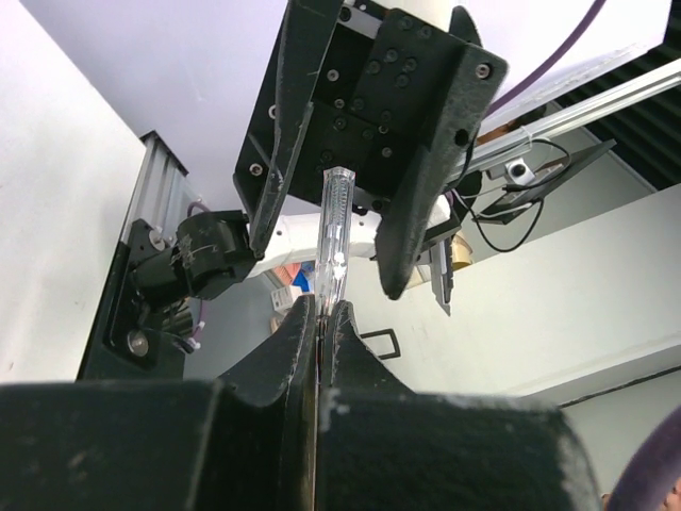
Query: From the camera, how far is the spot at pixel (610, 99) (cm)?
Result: 74.9 centimeters.
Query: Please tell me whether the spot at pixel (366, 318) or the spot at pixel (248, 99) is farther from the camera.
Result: The spot at pixel (366, 318).
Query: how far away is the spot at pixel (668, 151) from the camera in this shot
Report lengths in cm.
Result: 274.1 centimeters.
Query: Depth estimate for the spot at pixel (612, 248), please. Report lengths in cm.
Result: 261.5 centimeters.
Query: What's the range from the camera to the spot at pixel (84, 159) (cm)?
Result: 49.4 centimeters.
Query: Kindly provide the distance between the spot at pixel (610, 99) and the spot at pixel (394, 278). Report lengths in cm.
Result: 81.1 centimeters.
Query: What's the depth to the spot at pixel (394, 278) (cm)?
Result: 16.0 centimeters.
